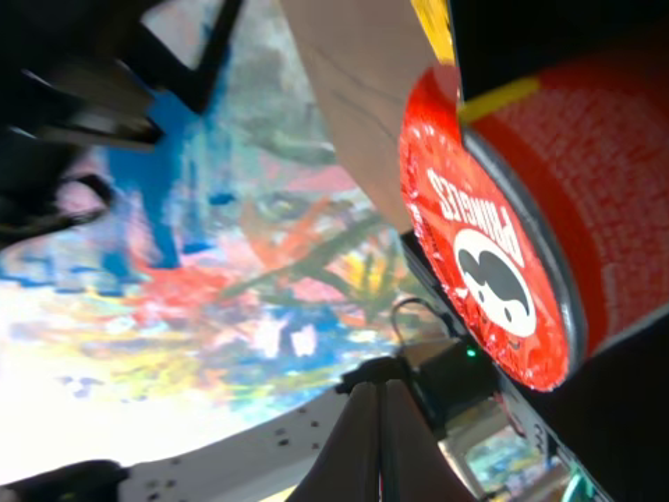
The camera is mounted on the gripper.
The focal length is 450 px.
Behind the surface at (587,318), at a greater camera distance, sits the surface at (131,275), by 114.6 centimetres.
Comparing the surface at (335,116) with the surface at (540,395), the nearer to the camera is the surface at (540,395).
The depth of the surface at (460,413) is 42.3 centimetres.
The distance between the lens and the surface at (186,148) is 109.0 centimetres.
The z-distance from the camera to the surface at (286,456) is 38.9 centimetres.
